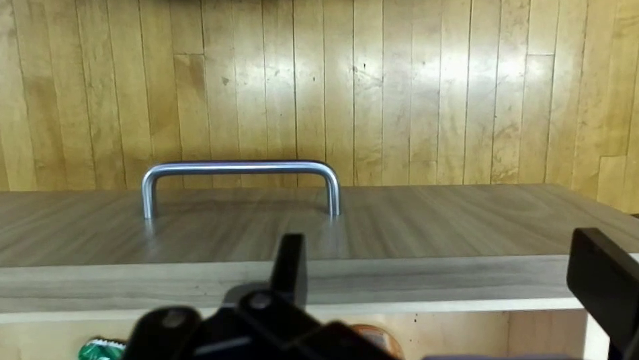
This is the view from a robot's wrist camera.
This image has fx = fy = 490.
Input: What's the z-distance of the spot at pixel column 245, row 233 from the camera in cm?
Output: 24
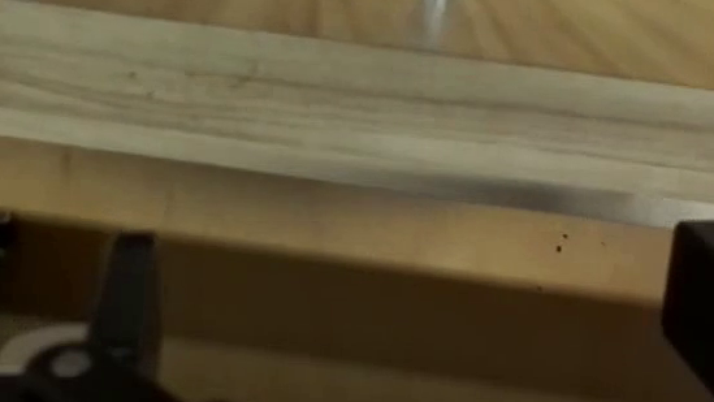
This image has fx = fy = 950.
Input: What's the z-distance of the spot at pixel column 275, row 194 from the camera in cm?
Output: 28
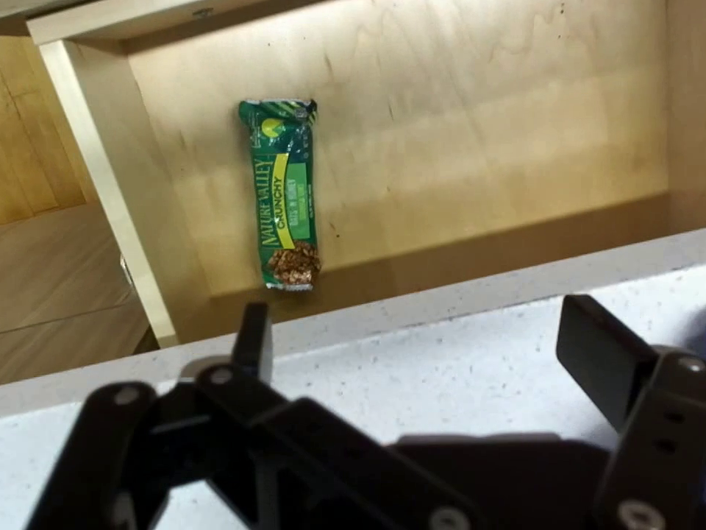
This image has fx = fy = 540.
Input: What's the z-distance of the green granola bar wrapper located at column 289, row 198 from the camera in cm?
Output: 36
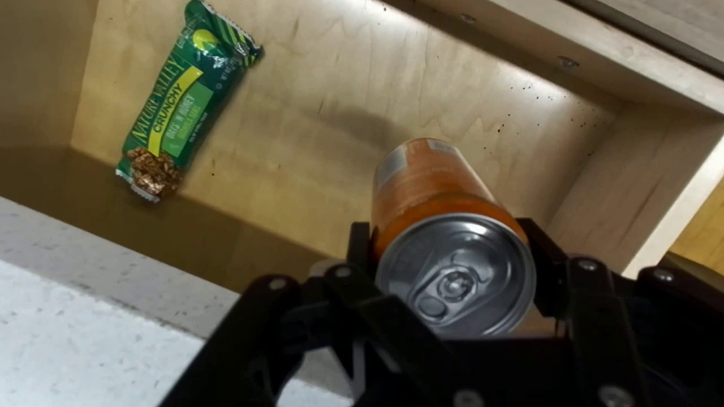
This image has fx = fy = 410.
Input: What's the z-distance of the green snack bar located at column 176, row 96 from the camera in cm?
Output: 26
